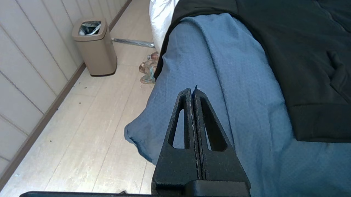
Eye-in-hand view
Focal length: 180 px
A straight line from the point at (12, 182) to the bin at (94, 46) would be 78.0 cm long.
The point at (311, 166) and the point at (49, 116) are 117.5 cm apart.
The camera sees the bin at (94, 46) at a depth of 104.2 cm.
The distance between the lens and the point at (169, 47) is 51.0 cm.
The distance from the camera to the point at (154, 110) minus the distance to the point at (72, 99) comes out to -72.3 cm.
